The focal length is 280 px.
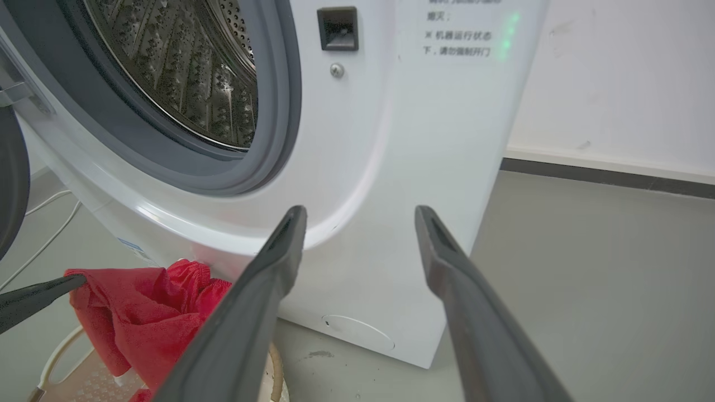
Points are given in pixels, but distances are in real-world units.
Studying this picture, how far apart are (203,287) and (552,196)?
81.1 cm

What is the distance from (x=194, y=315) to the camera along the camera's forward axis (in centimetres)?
33.2

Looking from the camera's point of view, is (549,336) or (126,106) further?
(549,336)

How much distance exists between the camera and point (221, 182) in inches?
11.73

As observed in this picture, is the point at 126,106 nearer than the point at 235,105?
Yes

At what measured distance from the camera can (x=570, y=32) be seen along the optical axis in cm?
55.6

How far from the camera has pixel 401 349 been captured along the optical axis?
40.2 centimetres

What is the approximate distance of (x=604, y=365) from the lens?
423mm

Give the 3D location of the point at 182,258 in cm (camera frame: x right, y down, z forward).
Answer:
(-26.5, 9.4, 41.5)

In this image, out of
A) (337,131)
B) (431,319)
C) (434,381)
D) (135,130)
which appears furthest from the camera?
(434,381)

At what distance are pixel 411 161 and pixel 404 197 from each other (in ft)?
0.11

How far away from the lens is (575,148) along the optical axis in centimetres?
69.6

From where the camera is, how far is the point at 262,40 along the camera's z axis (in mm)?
172

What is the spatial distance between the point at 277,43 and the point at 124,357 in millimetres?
345

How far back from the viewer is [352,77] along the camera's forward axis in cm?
17.2

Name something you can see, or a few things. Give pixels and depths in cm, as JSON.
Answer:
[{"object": "steel drum", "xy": [185, 73], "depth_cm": 54.1}, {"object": "held clothes", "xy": [139, 312], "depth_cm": 28.5}, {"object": "white wall", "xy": [614, 78], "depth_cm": 57.2}]

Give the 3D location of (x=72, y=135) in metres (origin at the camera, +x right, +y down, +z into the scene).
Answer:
(-0.383, -0.084, 0.353)

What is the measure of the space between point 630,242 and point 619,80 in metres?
0.36
